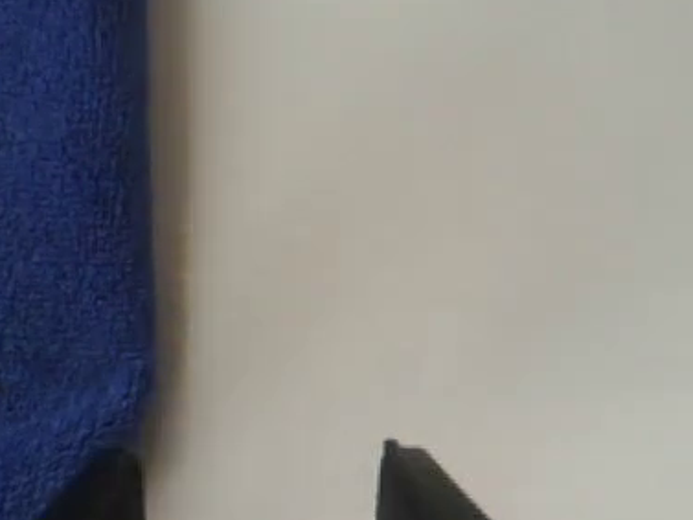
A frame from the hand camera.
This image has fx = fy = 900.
How far back from the lens is pixel (x=682, y=83) (cm)? Roughly is fine.
Answer:
16
Is the camera more than 36 centimetres away from pixel (x=412, y=138)?
Answer:
No
Distance between pixel (x=412, y=138) and pixel (x=682, y=83) please
[cm] Roughly is fine.
Answer:
4
What's the distance from my viewpoint to pixel (x=603, y=96) (cm)? Roughly is fine.
Answer:
16
